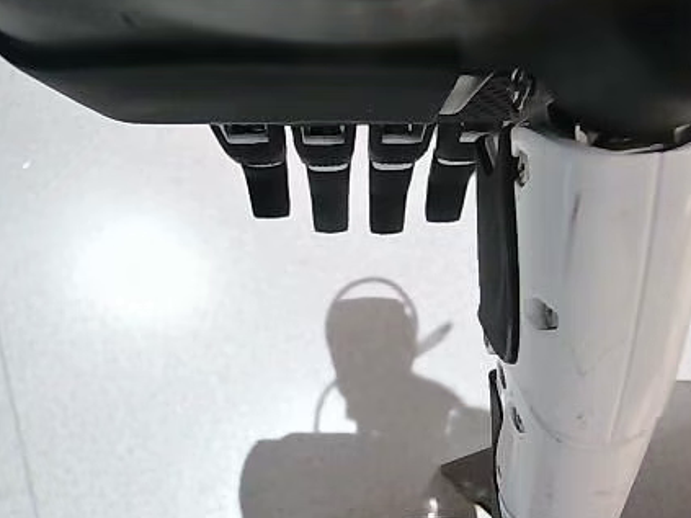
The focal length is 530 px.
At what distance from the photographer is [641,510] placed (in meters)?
0.501

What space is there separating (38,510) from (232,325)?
24.8 centimetres

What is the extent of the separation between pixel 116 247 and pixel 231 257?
0.410ft

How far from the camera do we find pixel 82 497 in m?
0.519

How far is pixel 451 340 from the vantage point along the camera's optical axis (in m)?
0.553

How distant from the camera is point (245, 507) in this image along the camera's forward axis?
0.513m

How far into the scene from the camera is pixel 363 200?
0.595m

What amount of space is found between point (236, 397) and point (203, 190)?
0.232m

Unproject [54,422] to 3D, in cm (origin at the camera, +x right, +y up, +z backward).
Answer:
(-28.9, -16.3, -53.9)

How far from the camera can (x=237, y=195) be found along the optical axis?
0.602 metres

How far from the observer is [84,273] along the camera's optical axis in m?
0.582

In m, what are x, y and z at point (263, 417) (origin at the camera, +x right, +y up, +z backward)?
(-0.082, -0.159, -0.536)

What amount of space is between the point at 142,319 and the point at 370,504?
0.977 ft

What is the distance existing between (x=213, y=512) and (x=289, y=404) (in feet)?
0.398

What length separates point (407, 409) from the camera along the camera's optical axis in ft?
1.757

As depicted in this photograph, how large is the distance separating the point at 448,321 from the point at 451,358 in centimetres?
3.9

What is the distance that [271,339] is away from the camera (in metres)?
0.558

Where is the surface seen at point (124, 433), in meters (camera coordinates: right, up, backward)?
(-0.218, -0.173, -0.534)
